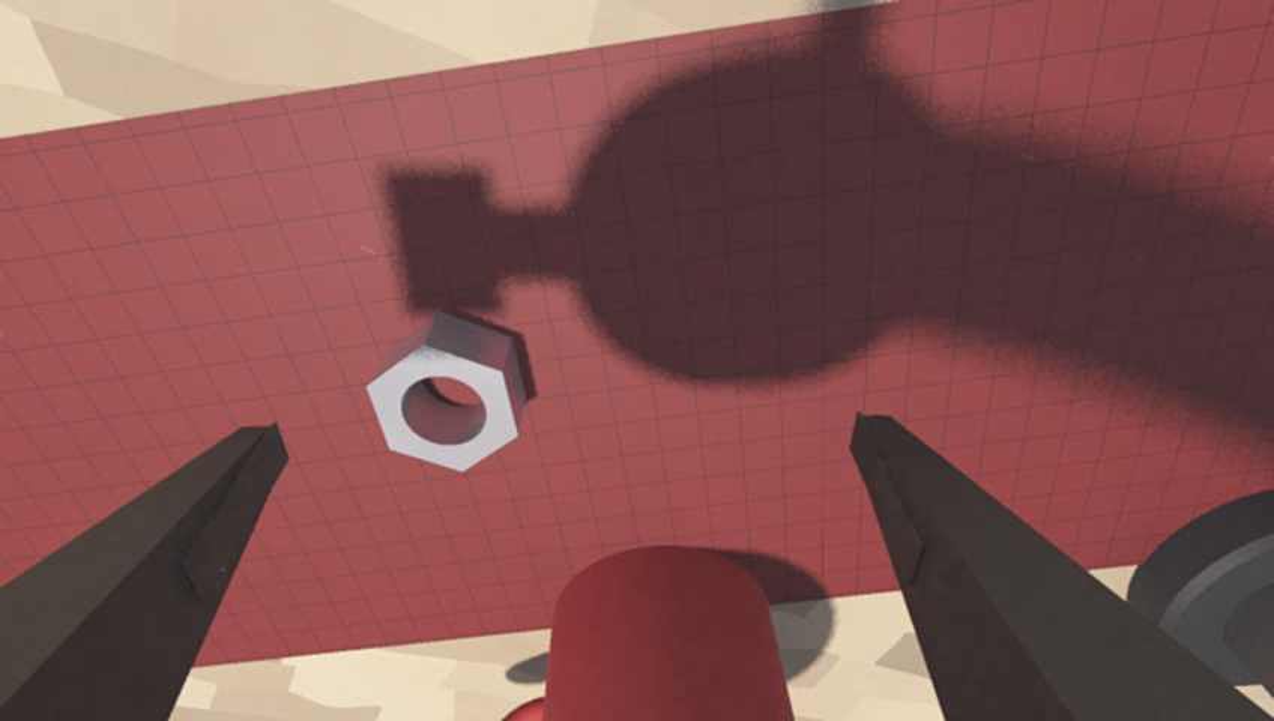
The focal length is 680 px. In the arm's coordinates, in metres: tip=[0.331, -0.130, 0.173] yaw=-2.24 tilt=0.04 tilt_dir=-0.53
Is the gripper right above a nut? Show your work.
Nut: at (434, 418)
Where the gripper would land: (587, 271)
Gap right in the picture ≈ -0.049 m
Gap up in the picture ≈ -0.045 m
Picture right, in the arm's axes = (cos(yaw), sin(yaw)) = (cos(-2.24), sin(-2.24)) = (-0.620, -0.784)
Picture up, in the arm's axes = (-sin(yaw), cos(yaw)) = (0.784, -0.620)
Move = gap right * picture right + gap up * picture up = -0.049 * (-0.620, -0.784) + (-0.045) * (0.784, -0.620) = (-0.005, 0.066) m
Target = tip + move = (0.331, -0.130) + (-0.005, 0.066) = (0.326, -0.064) m
Length of the move = sqrt((-0.005)^2 + 0.066^2) = 0.066 m
Lined up (within 0.02 m)? 0.066 >= 0.02, so no
